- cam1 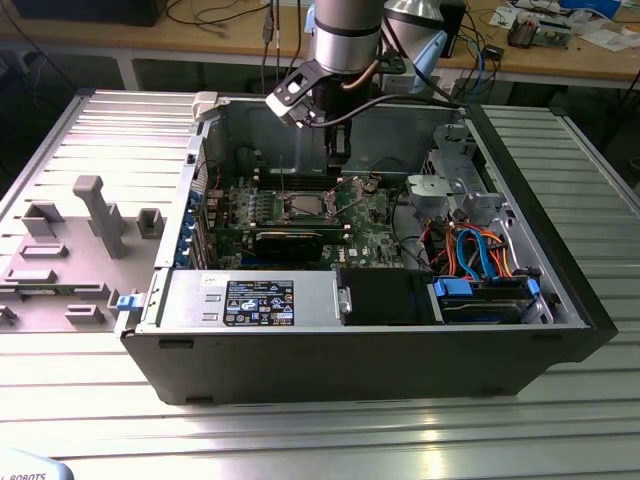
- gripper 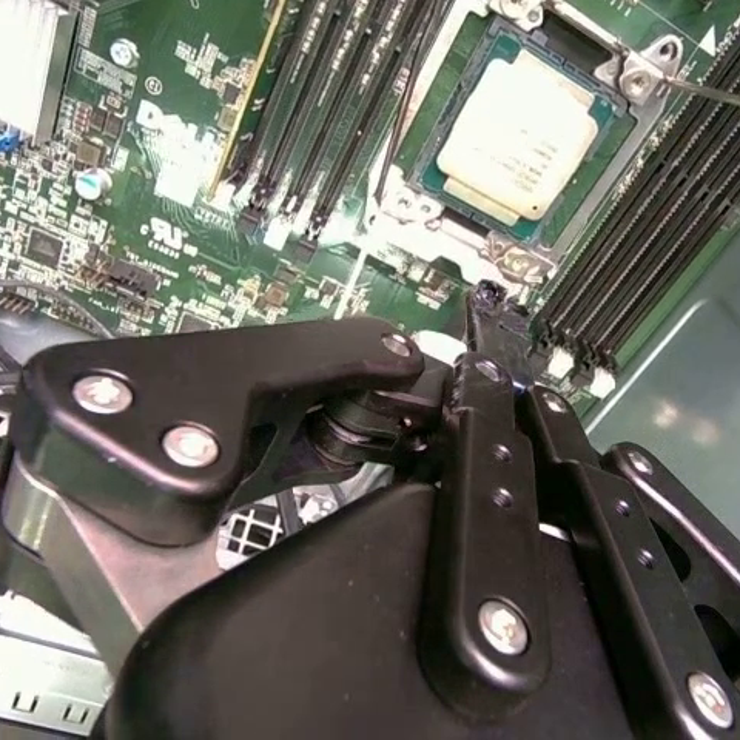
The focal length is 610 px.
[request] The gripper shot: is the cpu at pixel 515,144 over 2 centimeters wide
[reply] yes
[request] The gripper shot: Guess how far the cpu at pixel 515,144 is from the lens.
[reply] roughly 19.8 centimeters
